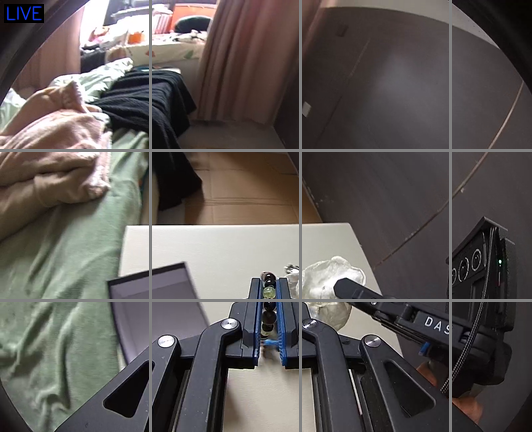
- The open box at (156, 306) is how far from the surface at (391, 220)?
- 760 millimeters
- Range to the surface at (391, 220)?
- 665 millimeters
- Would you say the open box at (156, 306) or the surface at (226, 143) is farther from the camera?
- the surface at (226, 143)
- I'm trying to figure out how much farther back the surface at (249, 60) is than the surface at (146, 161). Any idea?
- 551 millimeters
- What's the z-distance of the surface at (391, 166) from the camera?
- 642 millimeters
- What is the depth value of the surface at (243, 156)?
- 1244 millimeters
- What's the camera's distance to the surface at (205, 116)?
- 1299 millimeters
